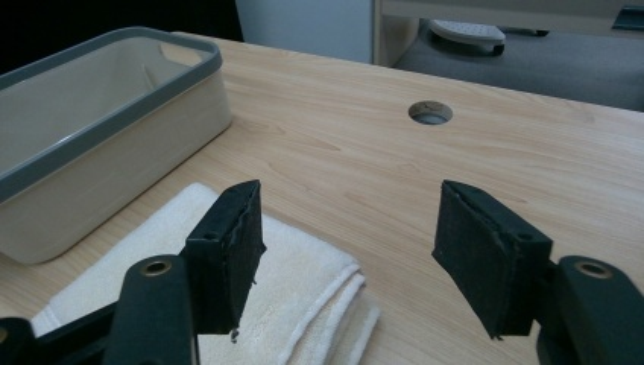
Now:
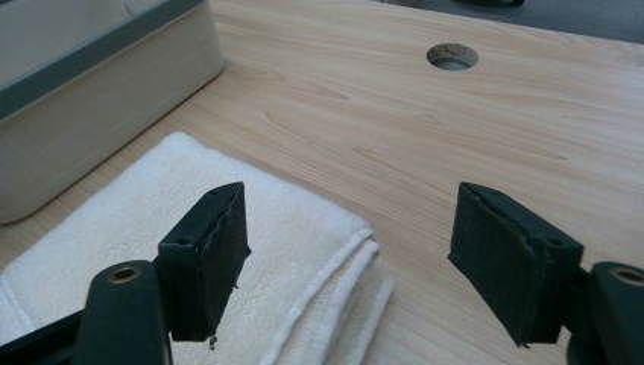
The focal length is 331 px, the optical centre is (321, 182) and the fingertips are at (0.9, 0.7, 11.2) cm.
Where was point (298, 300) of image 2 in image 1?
[299, 324]
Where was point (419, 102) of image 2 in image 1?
[402, 153]
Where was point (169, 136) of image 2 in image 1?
[188, 186]
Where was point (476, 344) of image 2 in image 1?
[450, 363]
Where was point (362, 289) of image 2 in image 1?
[352, 316]
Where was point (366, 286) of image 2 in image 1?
[356, 314]
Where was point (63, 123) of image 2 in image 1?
[95, 175]
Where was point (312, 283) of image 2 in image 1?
[310, 310]
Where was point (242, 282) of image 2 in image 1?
[252, 310]
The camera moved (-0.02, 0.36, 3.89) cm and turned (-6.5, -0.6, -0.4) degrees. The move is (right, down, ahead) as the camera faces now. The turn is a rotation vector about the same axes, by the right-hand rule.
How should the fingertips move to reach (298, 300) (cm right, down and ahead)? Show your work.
Match in image 1: (299, 324)
Lens distortion: small
Corrected for the turn = (299, 324) rotated by (6.5, 0.6, 0.4) degrees = (302, 281)
Shift in y = 281 - 300 = -19 px
Pixels from centre = 281 - 182 = 99 px
Depth = (focal length * move down - pixels from centre * move ahead) / shift = (331 * 0.36 - 99 * 3.89) / (-19) = (119.16 - 385.11) / (-19) = -265.95 / (-19) = 14.0 cm
Right of the camera = (x - centre x) * depth / focal length = (298 - 321) * 14.0 / 331 = -1.0 cm
Down from the camera = (y - centre y) * depth / focal length = (300 - 182) * 14.0 / 331 = 5.0 cm
Offset = (right, down, depth) - fingertips = (-1.0, 5.0, 14.0) - (0.9, 0.7, 11.2) = (-1.9, 4.3, 2.8) cm
Between the fingers? no
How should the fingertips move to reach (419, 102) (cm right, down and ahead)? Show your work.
Match in image 1: (402, 153)
Lens distortion: small
Corrected for the turn = (402, 153) rotated by (6.5, 0.6, 0.4) degrees = (407, 115)
Shift in y = 115 - 102 = 13 px
Pixels from centre = 115 - 182 = -67 px
Depth = (focal length * move down - pixels from centre * move ahead) / shift = (331 * 0.36 - (-67) * 3.89) / 13 = (119.16 - (-260.63)) / 13 = 379.79 / 13 = 29.2 cm
Right of the camera = (x - centre x) * depth / focal length = (419 - 321) * 29.2 / 331 = 8.6 cm
Down from the camera = (y - centre y) * depth / focal length = (102 - 182) * 29.2 / 331 = -7.1 cm
Offset = (right, down, depth) - fingertips = (8.6, -7.1, 29.2) - (0.9, 0.7, 11.2) = (7.7, -7.8, 18.0) cm
Between the fingers? no
